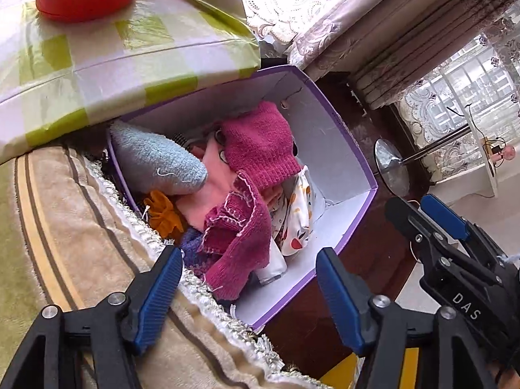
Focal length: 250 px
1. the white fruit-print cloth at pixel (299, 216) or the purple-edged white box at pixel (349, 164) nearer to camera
white fruit-print cloth
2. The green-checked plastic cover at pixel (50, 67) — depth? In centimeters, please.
15.8
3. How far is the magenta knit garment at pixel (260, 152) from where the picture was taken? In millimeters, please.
296
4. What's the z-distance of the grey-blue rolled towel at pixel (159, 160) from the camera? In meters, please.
0.213
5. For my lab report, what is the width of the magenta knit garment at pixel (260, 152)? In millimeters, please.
92
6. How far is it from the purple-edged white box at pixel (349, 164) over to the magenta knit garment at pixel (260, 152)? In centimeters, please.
17.9
